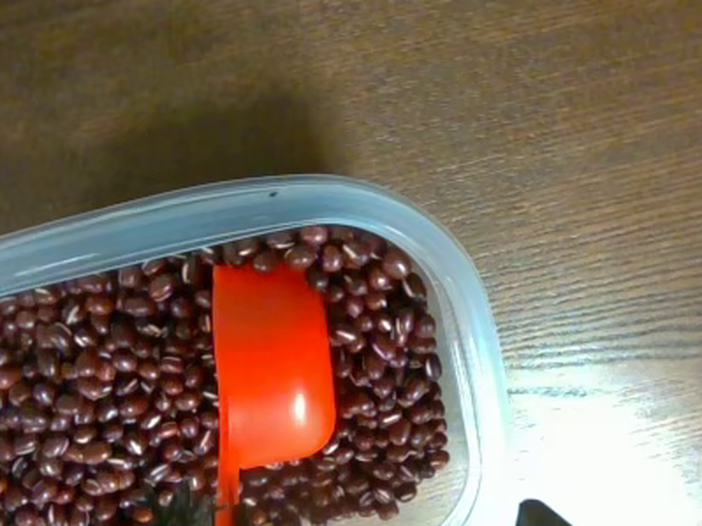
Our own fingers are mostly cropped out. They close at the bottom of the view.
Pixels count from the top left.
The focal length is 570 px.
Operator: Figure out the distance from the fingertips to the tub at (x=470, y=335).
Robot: about 5.6 cm
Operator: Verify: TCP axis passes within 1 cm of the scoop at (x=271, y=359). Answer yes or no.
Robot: no
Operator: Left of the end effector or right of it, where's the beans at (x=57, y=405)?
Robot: left
